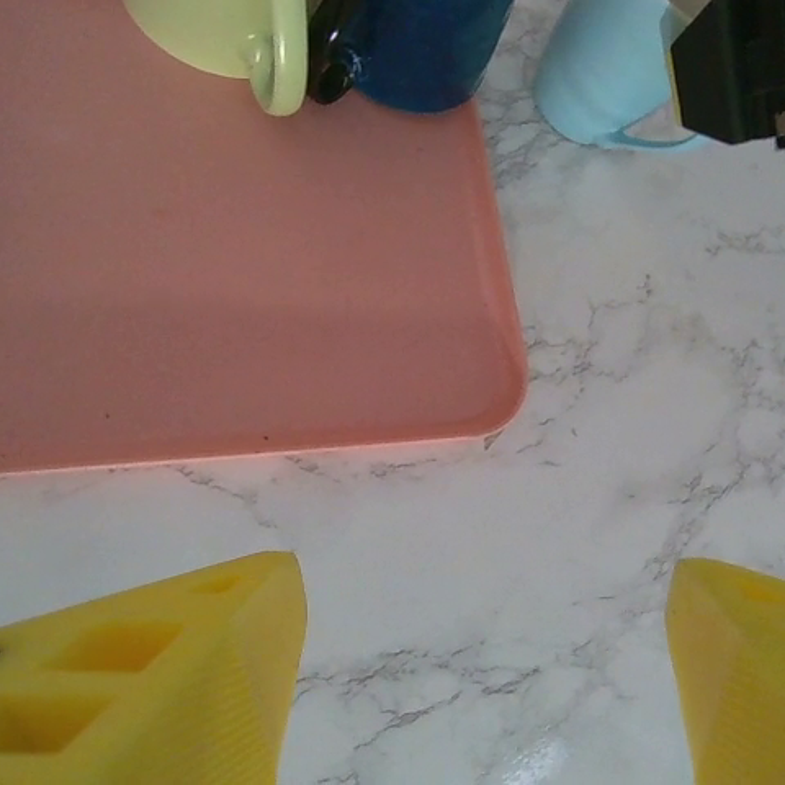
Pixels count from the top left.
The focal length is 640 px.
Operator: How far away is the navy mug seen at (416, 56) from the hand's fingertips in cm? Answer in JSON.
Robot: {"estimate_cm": 27.0}
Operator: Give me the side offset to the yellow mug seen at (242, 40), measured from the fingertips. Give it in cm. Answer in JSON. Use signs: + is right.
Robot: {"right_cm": -10.7}
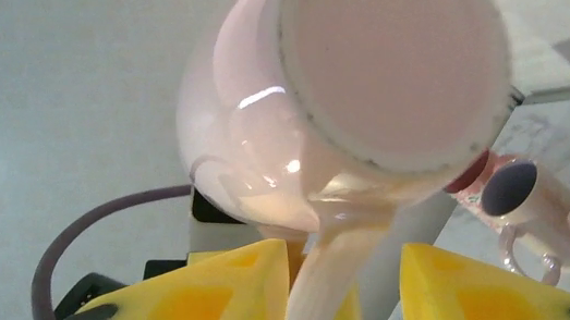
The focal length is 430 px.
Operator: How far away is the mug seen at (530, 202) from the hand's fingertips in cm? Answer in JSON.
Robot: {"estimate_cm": 42.5}
